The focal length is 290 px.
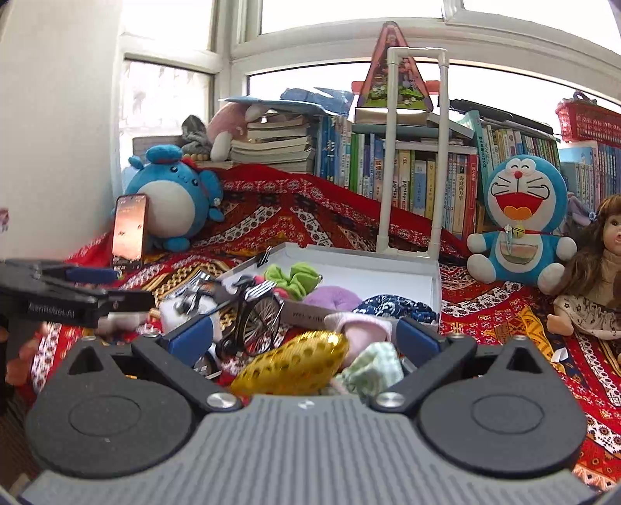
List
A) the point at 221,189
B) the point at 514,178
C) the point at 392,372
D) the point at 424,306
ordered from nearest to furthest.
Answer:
the point at 392,372 → the point at 424,306 → the point at 514,178 → the point at 221,189

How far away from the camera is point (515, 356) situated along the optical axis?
0.068 m

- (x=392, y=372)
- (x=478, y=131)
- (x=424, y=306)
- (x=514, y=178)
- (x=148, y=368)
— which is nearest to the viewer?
(x=148, y=368)

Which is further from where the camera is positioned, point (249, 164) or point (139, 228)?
point (249, 164)

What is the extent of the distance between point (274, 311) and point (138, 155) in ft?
1.961

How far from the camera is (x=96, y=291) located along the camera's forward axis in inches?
6.74

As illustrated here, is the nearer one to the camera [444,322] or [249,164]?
[444,322]

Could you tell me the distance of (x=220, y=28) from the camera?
2.501 ft

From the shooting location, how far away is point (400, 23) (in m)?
0.599

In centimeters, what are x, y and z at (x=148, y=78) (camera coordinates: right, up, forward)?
(-43.6, 46.7, 60.5)

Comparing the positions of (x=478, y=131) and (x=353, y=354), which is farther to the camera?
(x=478, y=131)

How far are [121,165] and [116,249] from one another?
23.3 cm

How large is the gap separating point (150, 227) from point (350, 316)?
1.648ft

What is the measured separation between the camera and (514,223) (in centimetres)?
41.3

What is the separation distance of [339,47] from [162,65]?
0.521 metres

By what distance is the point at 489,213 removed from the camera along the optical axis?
0.486 m

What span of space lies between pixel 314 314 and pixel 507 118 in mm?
606

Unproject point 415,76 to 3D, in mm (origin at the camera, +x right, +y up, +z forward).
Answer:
(252, 400, 553)

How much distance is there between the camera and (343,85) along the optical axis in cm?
76.1

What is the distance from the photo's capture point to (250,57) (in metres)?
0.810

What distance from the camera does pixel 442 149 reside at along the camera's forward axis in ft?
1.657

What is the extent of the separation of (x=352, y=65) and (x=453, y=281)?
66.8 cm

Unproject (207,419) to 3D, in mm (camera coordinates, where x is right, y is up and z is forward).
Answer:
(-20, -35, 49)
